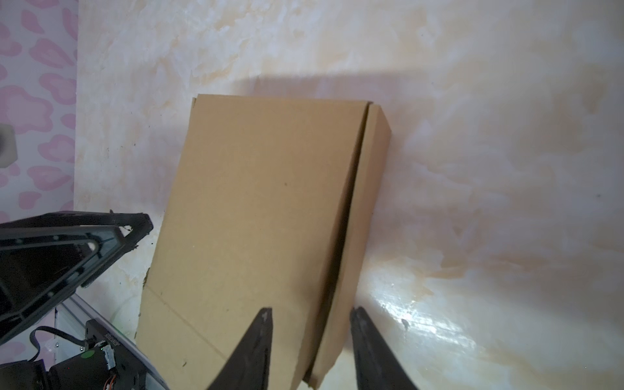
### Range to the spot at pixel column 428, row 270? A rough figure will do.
143 millimetres

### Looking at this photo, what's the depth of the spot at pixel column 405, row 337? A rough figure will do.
149 millimetres

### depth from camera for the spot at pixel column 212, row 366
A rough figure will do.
145 millimetres

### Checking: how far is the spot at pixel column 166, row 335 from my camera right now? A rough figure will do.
170 millimetres

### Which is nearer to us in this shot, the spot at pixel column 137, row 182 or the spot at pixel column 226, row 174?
The spot at pixel column 226, row 174

